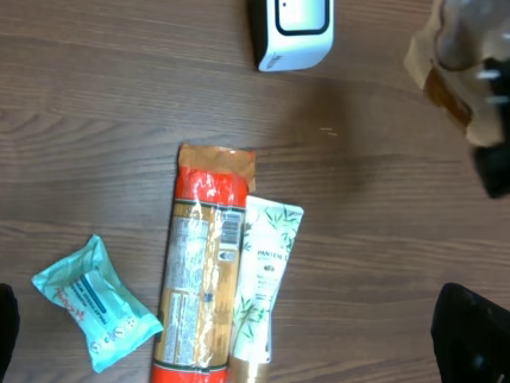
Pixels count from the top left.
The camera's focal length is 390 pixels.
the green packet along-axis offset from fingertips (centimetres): 24
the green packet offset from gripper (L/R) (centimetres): 14 left
